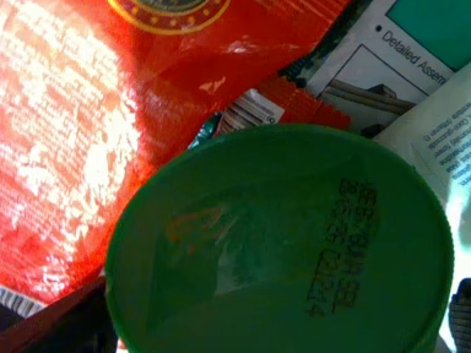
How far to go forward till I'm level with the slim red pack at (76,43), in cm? About 1.8 cm.
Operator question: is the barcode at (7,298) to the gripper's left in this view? yep
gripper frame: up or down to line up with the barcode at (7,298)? For pointing at the barcode at (7,298), the required vertical shift in the end effector's frame is down.
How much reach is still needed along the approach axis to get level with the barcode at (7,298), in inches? 0.8 in ahead.
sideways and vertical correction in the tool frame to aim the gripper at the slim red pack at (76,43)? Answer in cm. Move 4.4 cm to the left and 5.7 cm up.
